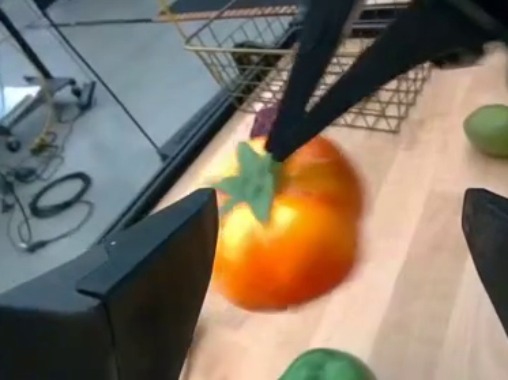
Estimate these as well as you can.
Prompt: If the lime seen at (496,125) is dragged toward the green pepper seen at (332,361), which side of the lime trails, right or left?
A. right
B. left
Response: A

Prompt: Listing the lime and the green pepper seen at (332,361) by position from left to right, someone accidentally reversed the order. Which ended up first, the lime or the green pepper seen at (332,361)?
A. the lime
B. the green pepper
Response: A

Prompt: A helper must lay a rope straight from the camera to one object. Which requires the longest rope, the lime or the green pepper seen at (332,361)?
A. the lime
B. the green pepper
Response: A

